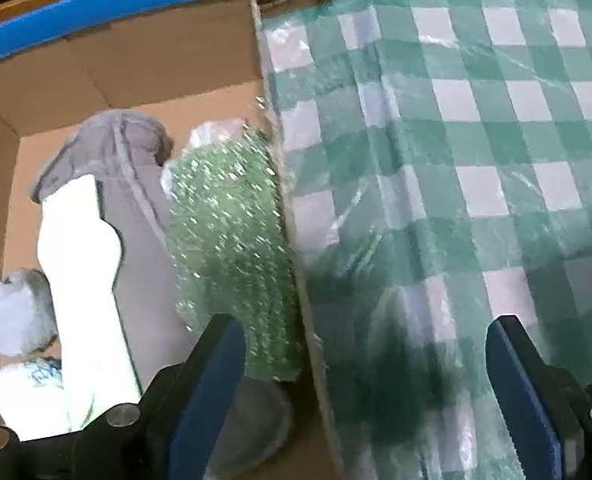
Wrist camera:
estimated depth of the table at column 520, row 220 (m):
0.268
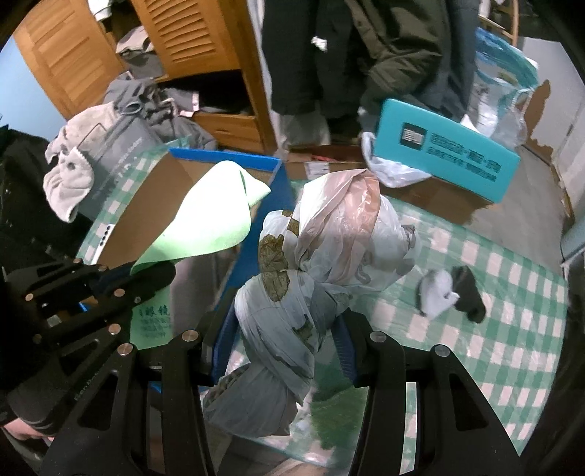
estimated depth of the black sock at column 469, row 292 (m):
0.225
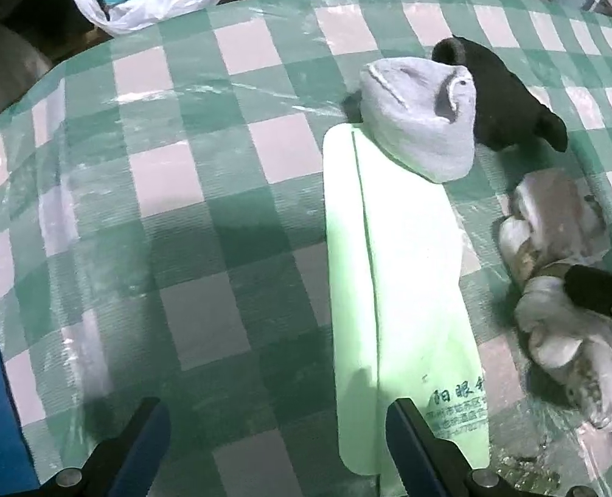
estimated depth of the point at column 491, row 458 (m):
0.145
